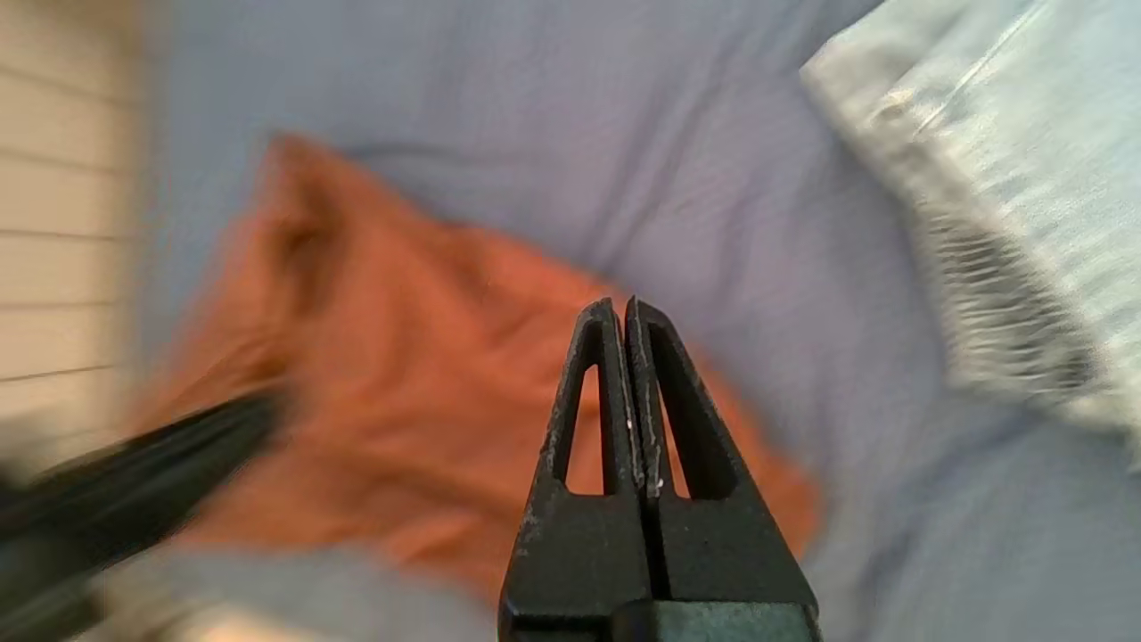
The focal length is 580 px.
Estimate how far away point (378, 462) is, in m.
0.34
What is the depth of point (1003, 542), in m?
0.30
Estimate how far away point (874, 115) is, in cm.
25.9
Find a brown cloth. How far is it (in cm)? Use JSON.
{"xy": [389, 310], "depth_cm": 30.9}
